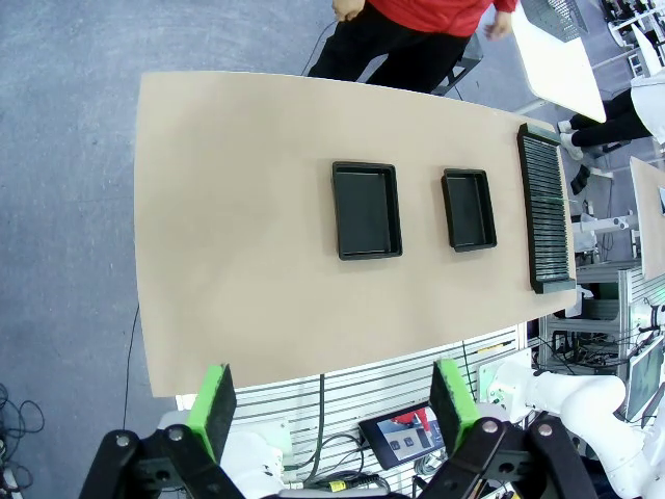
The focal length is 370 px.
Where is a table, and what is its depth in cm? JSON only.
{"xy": [228, 207], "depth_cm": 64.4}
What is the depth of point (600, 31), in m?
3.282
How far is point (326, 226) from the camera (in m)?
0.716
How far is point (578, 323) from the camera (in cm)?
184.6
